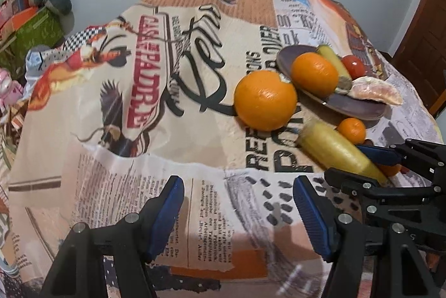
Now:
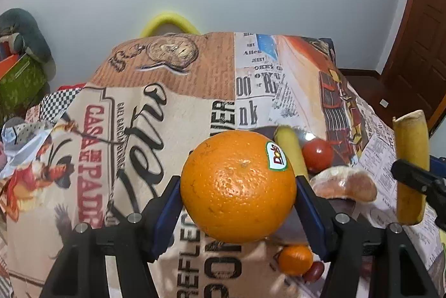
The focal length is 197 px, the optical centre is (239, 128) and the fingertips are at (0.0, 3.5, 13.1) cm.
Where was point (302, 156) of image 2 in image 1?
[342, 64]
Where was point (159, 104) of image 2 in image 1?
[215, 17]
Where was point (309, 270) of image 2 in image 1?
[364, 142]
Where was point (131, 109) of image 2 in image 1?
[188, 19]
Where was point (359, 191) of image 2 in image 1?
[388, 97]
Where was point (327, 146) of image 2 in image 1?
[360, 62]
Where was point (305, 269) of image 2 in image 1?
[361, 141]
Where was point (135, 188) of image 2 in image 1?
[199, 68]
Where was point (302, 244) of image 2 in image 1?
[356, 117]
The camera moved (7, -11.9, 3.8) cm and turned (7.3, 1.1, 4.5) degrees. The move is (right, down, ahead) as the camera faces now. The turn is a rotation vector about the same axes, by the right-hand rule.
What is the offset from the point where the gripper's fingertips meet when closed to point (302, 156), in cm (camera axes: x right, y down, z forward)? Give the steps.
Match in image 1: (342, 64)
Lens distortion: too large to triangulate
Depth by eye ≈ 25.9 cm
Right of the camera ≈ 8.7 cm
Down from the camera ≈ 3.8 cm
Offset = (right, down, depth) − fingertips = (8.7, 3.8, 25.9) − (0.0, 3.5, 13.1) = (8.7, 0.3, 12.8) cm
Would closing now pinch that exact spot? no
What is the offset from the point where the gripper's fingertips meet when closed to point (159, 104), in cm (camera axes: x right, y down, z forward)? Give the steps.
Match in image 1: (215, 17)
Lens distortion: too large to triangulate
Depth by eye ≈ 31.0 cm
Right of the camera ≈ -13.4 cm
Down from the camera ≈ -3.9 cm
Offset = (right, down, depth) − fingertips = (-13.4, -3.9, 31.0) − (0.0, 3.5, 13.1) = (-13.4, -7.4, 17.9) cm
Would closing now pinch that exact spot? no
